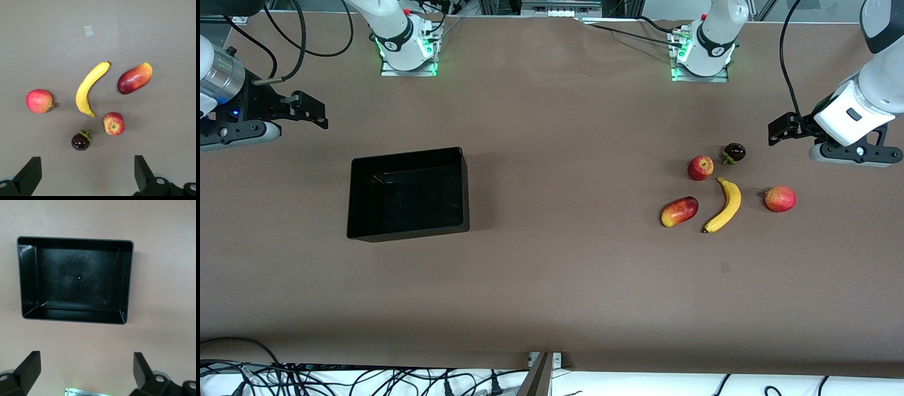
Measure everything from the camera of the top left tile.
Give me the fingertip distance to the fruits near (x=80, y=142). In millimeters, please. Roughly is fine.
Answer:
364 mm
Say how far the tool tip is from the banana near (x=89, y=86). In millimeters, please. Roughly is fine.
Answer:
344 mm
What distance lies between the apple near (x=114, y=124) and the tips of the gripper (millimeters)? Roughly is fine.
Answer:
329 mm
